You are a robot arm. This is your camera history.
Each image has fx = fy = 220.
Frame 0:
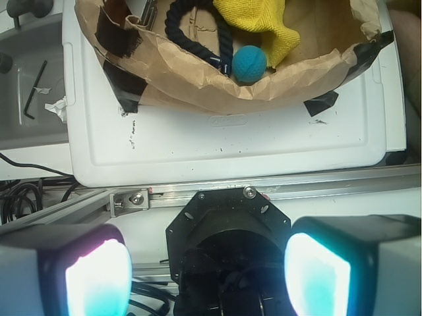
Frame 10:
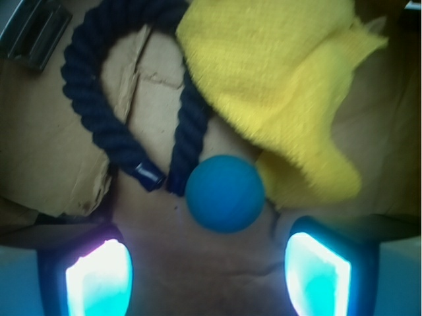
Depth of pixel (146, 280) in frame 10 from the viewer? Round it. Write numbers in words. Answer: five inches
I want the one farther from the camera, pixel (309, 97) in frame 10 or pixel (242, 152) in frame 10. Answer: pixel (242, 152) in frame 10
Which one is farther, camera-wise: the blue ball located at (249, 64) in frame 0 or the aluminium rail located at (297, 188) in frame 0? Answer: the aluminium rail
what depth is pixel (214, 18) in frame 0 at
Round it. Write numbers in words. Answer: ten inches
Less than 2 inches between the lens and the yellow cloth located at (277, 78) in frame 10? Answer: nope
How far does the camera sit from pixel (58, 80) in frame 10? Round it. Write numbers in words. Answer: five inches
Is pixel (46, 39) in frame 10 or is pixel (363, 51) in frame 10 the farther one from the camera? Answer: pixel (46, 39) in frame 10
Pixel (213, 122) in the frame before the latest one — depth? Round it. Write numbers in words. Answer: eleven inches
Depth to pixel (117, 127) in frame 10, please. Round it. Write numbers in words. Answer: four inches
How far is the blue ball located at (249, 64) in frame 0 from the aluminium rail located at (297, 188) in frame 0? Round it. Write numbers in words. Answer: six inches
